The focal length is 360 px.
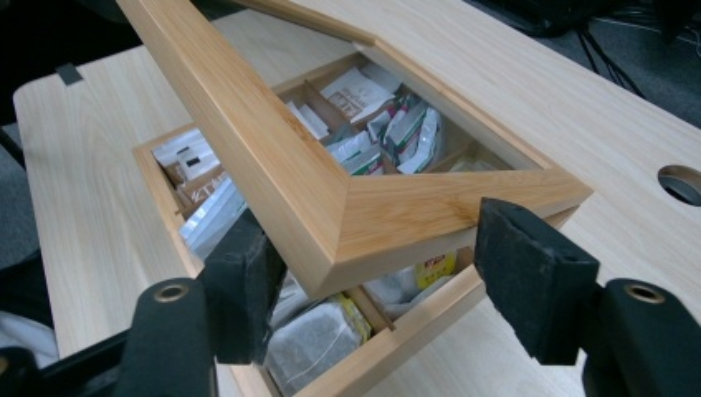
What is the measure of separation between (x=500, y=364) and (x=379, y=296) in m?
0.11

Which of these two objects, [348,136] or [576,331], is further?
[348,136]

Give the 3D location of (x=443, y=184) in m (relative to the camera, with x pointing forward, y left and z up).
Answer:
(0.130, -0.034, 0.005)

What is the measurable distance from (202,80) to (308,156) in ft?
0.12

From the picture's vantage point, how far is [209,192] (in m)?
0.28

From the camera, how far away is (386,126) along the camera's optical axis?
10.93 inches

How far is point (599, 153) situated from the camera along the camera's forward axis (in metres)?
0.36

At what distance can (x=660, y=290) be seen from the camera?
0.212ft

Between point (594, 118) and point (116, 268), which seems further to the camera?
point (594, 118)

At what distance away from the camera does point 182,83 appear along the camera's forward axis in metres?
0.11

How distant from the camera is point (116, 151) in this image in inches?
14.79

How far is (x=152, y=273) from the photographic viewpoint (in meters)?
0.29

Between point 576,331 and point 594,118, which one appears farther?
point 594,118

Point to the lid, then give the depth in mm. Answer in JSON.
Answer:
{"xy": [248, 131], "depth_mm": 91}

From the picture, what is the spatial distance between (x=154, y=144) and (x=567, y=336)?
28.7cm

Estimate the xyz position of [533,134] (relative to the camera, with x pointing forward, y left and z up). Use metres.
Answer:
(0.375, -0.194, 0.068)

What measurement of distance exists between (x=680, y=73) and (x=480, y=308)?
1.79m

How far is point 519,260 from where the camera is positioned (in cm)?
7.9
